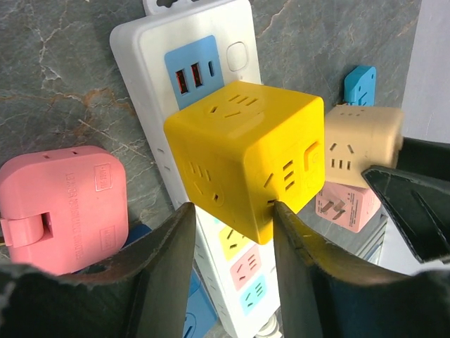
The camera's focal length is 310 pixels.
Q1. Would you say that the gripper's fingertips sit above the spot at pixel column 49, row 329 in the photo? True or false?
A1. True.

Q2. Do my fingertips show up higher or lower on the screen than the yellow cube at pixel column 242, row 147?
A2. Lower.

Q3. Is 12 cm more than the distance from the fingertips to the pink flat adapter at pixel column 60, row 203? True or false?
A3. True.

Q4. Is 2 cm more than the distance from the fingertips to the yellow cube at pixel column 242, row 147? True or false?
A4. False.

